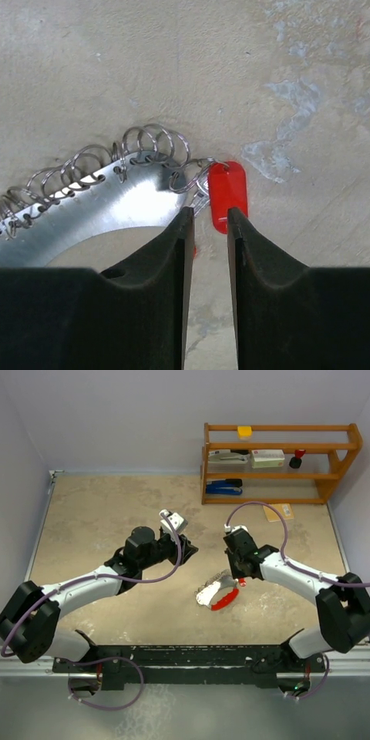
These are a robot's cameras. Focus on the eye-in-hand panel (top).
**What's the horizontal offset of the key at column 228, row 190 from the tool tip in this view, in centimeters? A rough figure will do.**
Probably 1cm to the right.

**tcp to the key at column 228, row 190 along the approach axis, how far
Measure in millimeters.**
28mm along the approach axis.

